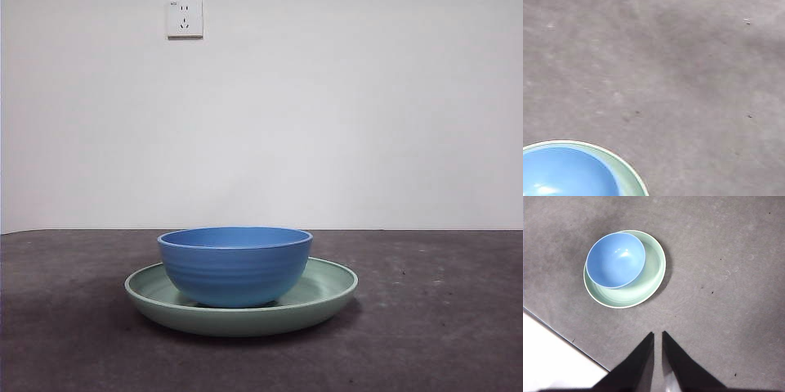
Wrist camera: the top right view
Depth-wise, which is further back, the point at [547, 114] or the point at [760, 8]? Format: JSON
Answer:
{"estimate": "point at [760, 8]"}
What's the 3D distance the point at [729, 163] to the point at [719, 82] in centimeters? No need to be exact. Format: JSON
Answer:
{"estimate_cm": 17}
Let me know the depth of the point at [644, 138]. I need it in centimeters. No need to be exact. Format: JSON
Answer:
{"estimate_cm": 55}
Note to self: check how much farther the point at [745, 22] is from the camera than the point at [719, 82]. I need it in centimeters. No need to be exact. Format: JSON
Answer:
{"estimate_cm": 15}
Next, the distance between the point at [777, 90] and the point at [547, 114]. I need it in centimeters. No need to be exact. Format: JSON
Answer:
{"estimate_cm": 36}
